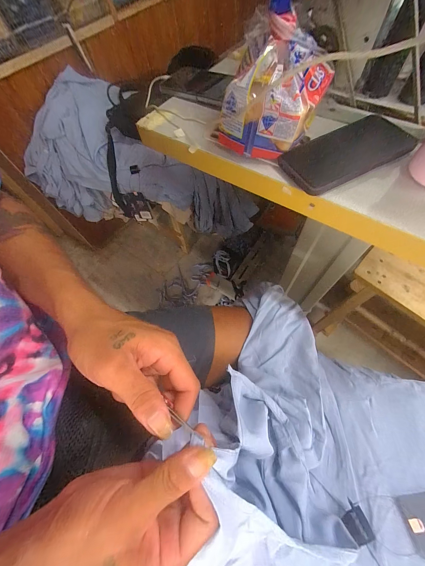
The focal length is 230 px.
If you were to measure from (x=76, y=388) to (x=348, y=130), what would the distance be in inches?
19.05

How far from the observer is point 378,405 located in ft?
1.023

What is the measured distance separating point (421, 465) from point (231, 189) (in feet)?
2.507

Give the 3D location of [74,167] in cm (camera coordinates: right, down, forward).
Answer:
(-42.7, -36.2, 72.1)

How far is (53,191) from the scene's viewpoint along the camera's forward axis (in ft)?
2.536

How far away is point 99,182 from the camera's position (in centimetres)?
73.4

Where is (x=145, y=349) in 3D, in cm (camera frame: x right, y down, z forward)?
(-5.7, 5.6, 20.1)

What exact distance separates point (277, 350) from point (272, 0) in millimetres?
430

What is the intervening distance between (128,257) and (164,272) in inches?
8.16

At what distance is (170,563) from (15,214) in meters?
0.358

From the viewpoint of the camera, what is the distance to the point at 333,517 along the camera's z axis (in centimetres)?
24.1

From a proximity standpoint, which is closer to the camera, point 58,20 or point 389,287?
point 389,287

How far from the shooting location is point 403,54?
12.53 inches

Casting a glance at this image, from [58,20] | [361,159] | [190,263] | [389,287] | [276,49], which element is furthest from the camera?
[190,263]

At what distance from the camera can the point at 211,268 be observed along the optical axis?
1.071m

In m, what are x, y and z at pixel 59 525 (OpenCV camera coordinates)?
(-0.098, 0.155, 0.155)

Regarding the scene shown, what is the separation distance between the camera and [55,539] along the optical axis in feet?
0.491

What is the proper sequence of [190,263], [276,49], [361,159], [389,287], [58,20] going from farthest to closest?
[190,263] → [58,20] → [389,287] → [361,159] → [276,49]

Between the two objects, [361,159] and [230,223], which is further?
[230,223]

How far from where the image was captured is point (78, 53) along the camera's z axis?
66.5 cm

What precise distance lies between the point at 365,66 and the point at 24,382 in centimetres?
62.5

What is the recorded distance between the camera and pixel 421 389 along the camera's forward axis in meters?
0.327
